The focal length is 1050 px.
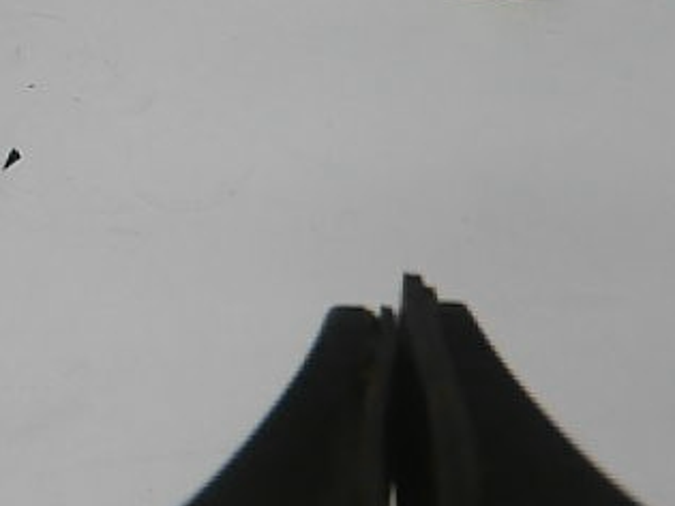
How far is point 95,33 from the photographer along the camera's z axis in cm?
44.0

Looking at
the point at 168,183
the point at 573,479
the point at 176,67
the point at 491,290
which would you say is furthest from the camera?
the point at 176,67

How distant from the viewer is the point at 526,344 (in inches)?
14.08

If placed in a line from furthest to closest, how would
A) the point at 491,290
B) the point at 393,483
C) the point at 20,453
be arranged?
the point at 491,290, the point at 20,453, the point at 393,483

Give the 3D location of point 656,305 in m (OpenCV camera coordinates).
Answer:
(0.111, 0.018, 0.365)

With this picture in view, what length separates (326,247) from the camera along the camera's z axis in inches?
14.94

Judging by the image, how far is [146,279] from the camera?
372mm

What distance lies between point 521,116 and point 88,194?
169 mm

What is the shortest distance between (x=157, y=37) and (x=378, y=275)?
149 mm

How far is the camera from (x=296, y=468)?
0.279 feet

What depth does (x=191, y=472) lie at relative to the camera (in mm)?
333

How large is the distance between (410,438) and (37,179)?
1.027ft

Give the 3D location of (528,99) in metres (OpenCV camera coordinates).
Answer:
(0.077, -0.062, 0.419)

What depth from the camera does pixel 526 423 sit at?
92 millimetres

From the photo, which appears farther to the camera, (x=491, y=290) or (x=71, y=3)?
(x=71, y=3)

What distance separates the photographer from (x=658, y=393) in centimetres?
34.7

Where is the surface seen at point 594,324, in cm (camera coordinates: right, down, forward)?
(8.8, 2.4, 36.1)

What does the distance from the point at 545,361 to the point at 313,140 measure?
4.88 inches

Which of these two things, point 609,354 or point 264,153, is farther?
point 264,153

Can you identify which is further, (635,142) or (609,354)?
(635,142)

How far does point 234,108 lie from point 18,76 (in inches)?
3.49

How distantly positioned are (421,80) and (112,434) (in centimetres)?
18.4

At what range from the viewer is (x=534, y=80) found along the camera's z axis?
0.42 m
